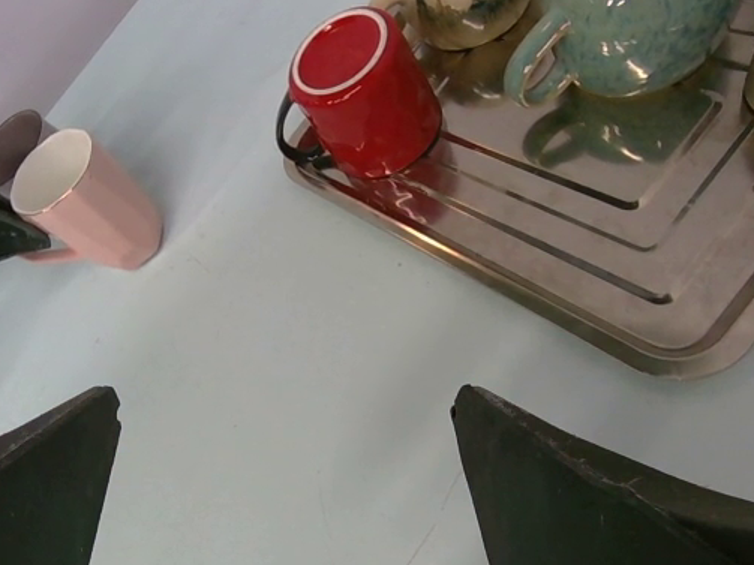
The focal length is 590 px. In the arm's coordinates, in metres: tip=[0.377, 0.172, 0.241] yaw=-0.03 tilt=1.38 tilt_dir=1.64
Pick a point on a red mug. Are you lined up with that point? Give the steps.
Red mug: at (362, 89)
Spot straight below the gripper: (471, 522)
Offset right in the picture ≈ -0.015 m
Offset up in the picture ≈ 0.256 m
Picture right, in the arm's axes = (cos(yaw), sin(yaw)) = (cos(-0.03), sin(-0.03)) = (1.000, -0.030)
Picture up, in the arm's axes = (-sin(yaw), cos(yaw)) = (0.030, 1.000)
Move = offset right · picture right + offset up · picture up = -0.015 · (1.000, -0.030) + 0.256 · (0.030, 1.000) = (-0.007, 0.256) m
New position = tip + move = (0.377, 0.172) + (-0.007, 0.256) = (0.370, 0.428) m
Distance to move = √((-0.007)² + 0.256²) = 0.256 m
Lined up (within 0.02 m)? 0.256 ≥ 0.02, so no
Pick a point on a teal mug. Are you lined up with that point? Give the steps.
Teal mug: at (624, 33)
Spot straight below the gripper: (471, 522)
Offset right in the picture ≈ 0.132 m
Offset up in the picture ≈ 0.238 m
Picture right, in the arm's axes = (cos(yaw), sin(yaw)) = (cos(-0.03), sin(-0.03)) = (1.000, -0.030)
Picture up, in the arm's axes = (-sin(yaw), cos(yaw)) = (0.030, 1.000)
Move = offset right · picture right + offset up · picture up = 0.132 · (1.000, -0.030) + 0.238 · (0.030, 1.000) = (0.139, 0.234) m
New position = tip + move = (0.377, 0.172) + (0.139, 0.234) = (0.516, 0.406) m
Distance to move = √(0.139² + 0.234²) = 0.272 m
Lined up (within 0.02 m)? 0.272 ≥ 0.02, so no
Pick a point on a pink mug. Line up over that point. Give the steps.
Pink mug: at (81, 173)
Spot straight below the gripper: (471, 522)
Offset right in the picture ≈ -0.235 m
Offset up in the picture ≈ 0.260 m
Picture right, in the arm's axes = (cos(yaw), sin(yaw)) = (cos(-0.03), sin(-0.03)) = (1.000, -0.030)
Picture up, in the arm's axes = (-sin(yaw), cos(yaw)) = (0.030, 1.000)
Move = offset right · picture right + offset up · picture up = -0.235 · (1.000, -0.030) + 0.260 · (0.030, 1.000) = (-0.227, 0.267) m
New position = tip + move = (0.377, 0.172) + (-0.227, 0.267) = (0.150, 0.439) m
Distance to move = √((-0.227)² + 0.267²) = 0.350 m
Lined up already (within 0.02 m)? 0.350 ≥ 0.02, so no
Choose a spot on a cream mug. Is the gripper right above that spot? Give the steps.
Cream mug: at (457, 8)
Spot straight below the gripper: (471, 522)
Offset right in the picture ≈ 0.050 m, ignoring height (the point only appears left of the landing spot because of the viewpoint)
Offset up in the picture ≈ 0.328 m
Picture right, in the arm's axes = (cos(yaw), sin(yaw)) = (cos(-0.03), sin(-0.03)) = (1.000, -0.030)
Picture up, in the arm's axes = (-sin(yaw), cos(yaw)) = (0.030, 1.000)
Move = offset right · picture right + offset up · picture up = 0.050 · (1.000, -0.030) + 0.328 · (0.030, 1.000) = (0.060, 0.327) m
New position = tip + move = (0.377, 0.172) + (0.060, 0.327) = (0.437, 0.499) m
Distance to move = √(0.060² + 0.327²) = 0.332 m
Lined up (within 0.02 m)? 0.332 ≥ 0.02, so no
